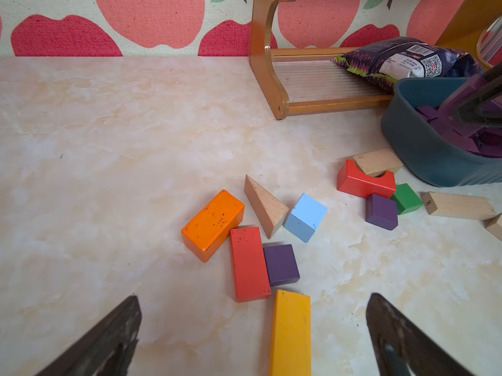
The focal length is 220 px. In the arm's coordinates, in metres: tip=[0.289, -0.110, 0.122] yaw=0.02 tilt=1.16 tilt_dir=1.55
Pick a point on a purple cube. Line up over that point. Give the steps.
Purple cube: pixel (280, 264)
Going straight down, the gripper lands at: (236, 337)
Error right in the image ≈ 0.038 m
Error up in the image ≈ 0.052 m
Image right, in the arm's axes = (cos(yaw), sin(yaw)) = (cos(0.02), sin(0.02)) = (1.000, 0.020)
Image up, in the arm's axes = (-sin(yaw), cos(yaw)) = (-0.020, 1.000)
Move = error right × image right + error up × image up = 0.038 × (1.000, 0.020) + 0.052 × (-0.020, 1.000) = (0.037, 0.053) m
Goal = tip + move = (0.289, -0.110) + (0.037, 0.053) = (0.326, -0.057) m
Distance to move = √(0.037² + 0.053²) = 0.065 m
Lined up already (within 0.02 m)? 0.065 ≥ 0.02, so no
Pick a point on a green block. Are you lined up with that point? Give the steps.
Green block: pixel (406, 199)
Going straight down, the gripper lands at: (236, 337)
Error right in the image ≈ 0.195 m
Error up in the image ≈ 0.128 m
Image right, in the arm's axes = (cos(yaw), sin(yaw)) = (cos(0.02), sin(0.02)) = (1.000, 0.020)
Image up, in the arm's axes = (-sin(yaw), cos(yaw)) = (-0.020, 1.000)
Move = error right × image right + error up × image up = 0.195 × (1.000, 0.020) + 0.128 × (-0.020, 1.000) = (0.192, 0.132) m
Goal = tip + move = (0.289, -0.110) + (0.192, 0.132) = (0.481, 0.022) m
Distance to move = √(0.192² + 0.132²) = 0.233 m
Lined up (within 0.02 m)? 0.233 ≥ 0.02, so no
